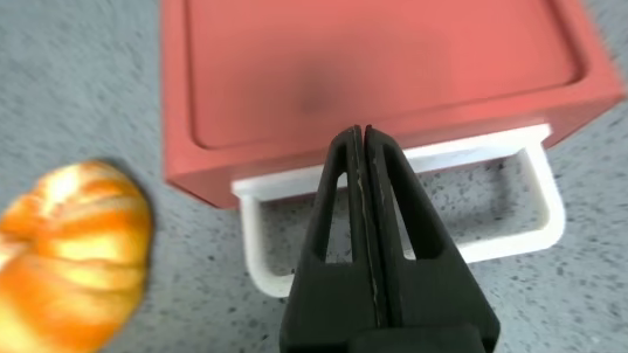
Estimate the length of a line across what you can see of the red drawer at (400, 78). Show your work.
True span ~ 19.6 cm
Edge pixels: (163, 78), (622, 78)
Span in the image = 622 - 163 = 459 px
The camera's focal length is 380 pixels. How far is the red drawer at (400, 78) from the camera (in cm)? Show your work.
Depth = focal length * true span / span in the image = 380 * 19.6 / 459 = 16.2 cm
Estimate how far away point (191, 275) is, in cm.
21.5
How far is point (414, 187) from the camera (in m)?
0.10
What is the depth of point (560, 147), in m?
0.23
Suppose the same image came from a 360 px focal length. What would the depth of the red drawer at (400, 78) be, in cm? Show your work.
Depth = focal length * true span / span in the image = 360 * 19.6 / 459 = 15.4 cm
